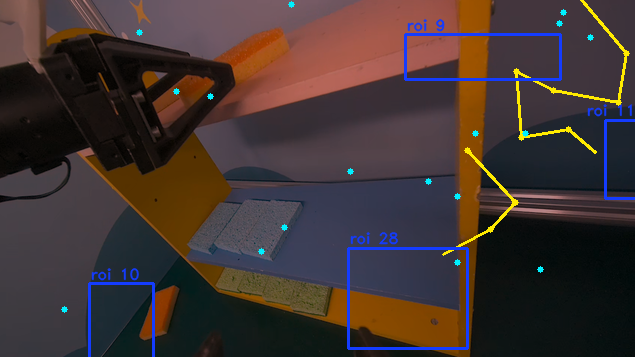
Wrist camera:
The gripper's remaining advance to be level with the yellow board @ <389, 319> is 0.226 m.
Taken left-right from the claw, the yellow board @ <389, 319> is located 0.177 m to the right.
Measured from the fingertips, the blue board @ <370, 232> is 0.321 m away.
